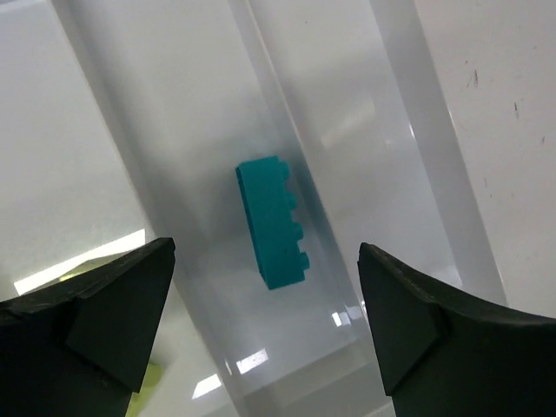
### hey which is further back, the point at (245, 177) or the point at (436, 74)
the point at (436, 74)

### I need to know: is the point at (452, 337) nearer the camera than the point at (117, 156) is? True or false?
true

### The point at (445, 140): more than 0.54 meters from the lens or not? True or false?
false

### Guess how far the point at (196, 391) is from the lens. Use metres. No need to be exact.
0.20 meters

